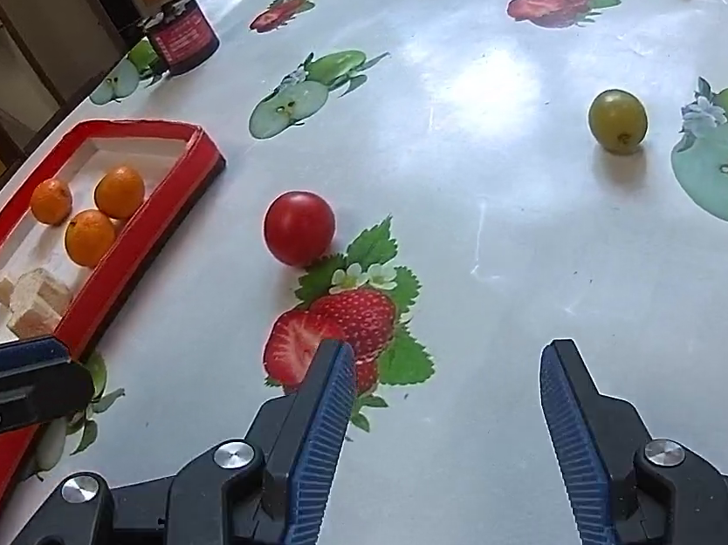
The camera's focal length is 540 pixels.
the red tomato located at (299, 225) span across: 3.1 cm
camera-to-red tomato located at (299, 225) distance: 22.3 cm
the red-rimmed tray located at (106, 300) distance from viewpoint: 24.2 cm
d(the red-rimmed tray located at (106, 300), the red tomato located at (299, 225)): 12.6 cm
